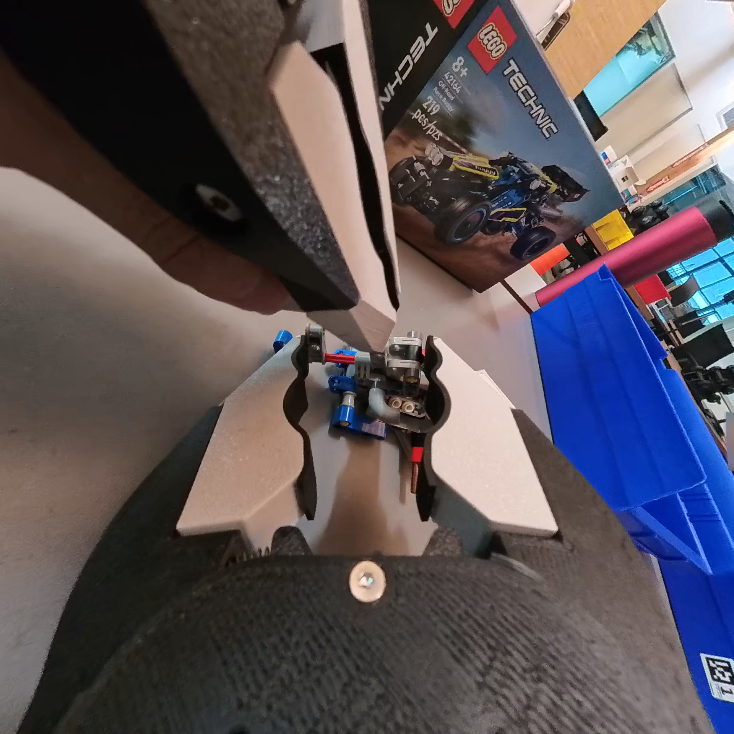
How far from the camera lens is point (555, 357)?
0.380 meters

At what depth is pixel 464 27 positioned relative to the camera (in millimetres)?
169

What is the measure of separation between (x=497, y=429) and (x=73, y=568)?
12.5 centimetres

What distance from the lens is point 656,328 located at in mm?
4156

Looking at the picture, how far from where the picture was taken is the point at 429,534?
0.570ft

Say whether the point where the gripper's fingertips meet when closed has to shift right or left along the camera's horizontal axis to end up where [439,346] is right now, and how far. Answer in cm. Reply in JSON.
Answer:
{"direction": "right", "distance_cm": 2.8}

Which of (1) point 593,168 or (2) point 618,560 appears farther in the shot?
(1) point 593,168

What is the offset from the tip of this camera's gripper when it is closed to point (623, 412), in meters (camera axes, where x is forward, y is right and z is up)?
(0.131, 0.237, -0.056)

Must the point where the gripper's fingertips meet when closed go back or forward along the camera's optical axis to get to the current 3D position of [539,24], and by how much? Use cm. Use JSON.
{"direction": "forward", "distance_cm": 9.2}

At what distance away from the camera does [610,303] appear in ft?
1.152

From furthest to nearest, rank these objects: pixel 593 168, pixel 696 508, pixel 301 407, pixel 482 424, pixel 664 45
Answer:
pixel 664 45 → pixel 696 508 → pixel 593 168 → pixel 301 407 → pixel 482 424

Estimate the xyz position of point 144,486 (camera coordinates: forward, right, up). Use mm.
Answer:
(68, -49, -26)

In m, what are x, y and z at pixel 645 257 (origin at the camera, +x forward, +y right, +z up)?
(0.419, 0.378, 0.149)

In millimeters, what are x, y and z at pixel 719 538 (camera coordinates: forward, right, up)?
(330, 377, -184)

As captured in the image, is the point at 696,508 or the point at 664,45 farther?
the point at 664,45

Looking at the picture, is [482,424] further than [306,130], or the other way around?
[482,424]

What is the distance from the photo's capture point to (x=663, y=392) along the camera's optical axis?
0.865 ft

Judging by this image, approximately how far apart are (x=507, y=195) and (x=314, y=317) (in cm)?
24.7

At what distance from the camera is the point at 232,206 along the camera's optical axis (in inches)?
1.55

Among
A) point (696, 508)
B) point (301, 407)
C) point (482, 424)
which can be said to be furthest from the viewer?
point (696, 508)

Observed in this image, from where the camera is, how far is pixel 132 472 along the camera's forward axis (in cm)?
10.3

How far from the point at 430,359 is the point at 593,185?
241 millimetres

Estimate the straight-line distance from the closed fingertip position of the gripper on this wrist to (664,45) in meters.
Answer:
7.845

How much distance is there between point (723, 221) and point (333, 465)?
21.11 inches

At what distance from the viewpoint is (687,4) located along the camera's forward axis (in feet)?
14.015

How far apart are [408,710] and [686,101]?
8.270 metres

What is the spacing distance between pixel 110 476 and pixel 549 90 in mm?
301
